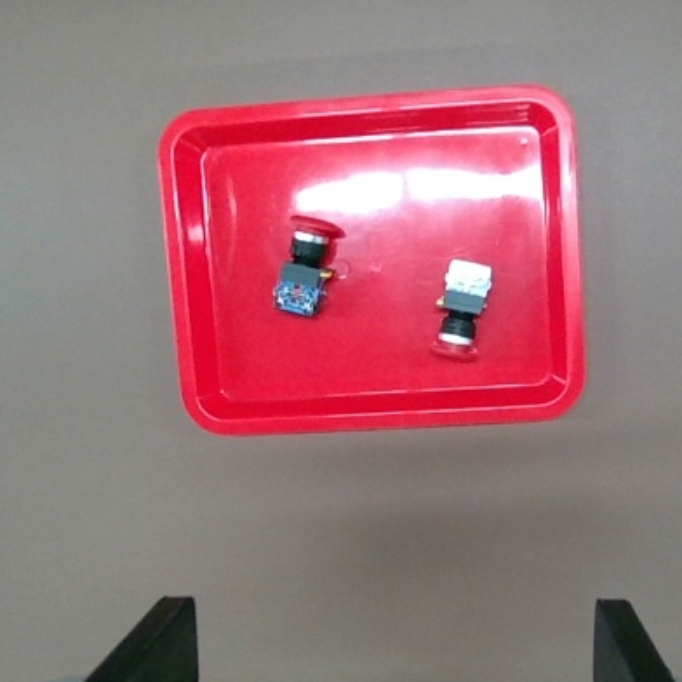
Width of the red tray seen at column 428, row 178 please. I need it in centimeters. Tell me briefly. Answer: Measured across, the red tray seen at column 428, row 178 comes to 33.0 centimeters.
